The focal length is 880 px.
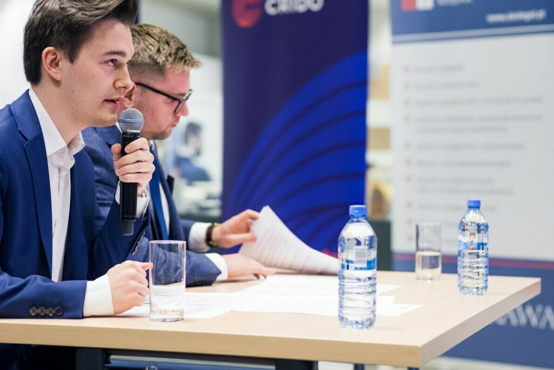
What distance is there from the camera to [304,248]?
237 cm

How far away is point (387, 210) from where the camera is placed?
742 centimetres

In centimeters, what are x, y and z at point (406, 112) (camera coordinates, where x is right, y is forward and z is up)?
(66, 445, 37)

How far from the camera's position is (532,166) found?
4.11 m

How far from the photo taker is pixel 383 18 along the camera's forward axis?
8376 mm

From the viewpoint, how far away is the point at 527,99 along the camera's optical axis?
4.11 m

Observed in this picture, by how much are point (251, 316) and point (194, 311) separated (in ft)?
0.43

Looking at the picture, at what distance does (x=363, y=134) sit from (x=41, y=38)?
237 cm

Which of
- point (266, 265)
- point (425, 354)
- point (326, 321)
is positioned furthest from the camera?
point (266, 265)

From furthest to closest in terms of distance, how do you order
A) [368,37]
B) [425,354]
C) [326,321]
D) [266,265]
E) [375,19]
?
[375,19], [368,37], [266,265], [326,321], [425,354]

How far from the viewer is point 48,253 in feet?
5.47

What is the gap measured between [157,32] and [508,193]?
2.40 meters

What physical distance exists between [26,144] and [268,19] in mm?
2672

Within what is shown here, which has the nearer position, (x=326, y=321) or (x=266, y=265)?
(x=326, y=321)

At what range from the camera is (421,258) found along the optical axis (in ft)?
7.50

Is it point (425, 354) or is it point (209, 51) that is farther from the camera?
point (209, 51)

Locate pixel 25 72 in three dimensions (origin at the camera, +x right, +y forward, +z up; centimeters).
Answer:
(-50, 176, 23)

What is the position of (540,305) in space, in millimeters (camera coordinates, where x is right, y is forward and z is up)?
(1246, 4153, -568)

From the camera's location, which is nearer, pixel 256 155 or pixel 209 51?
pixel 256 155

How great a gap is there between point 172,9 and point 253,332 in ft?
24.0

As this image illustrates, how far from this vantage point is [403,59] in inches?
175

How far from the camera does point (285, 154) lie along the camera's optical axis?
414cm

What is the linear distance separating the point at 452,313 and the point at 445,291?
407 millimetres
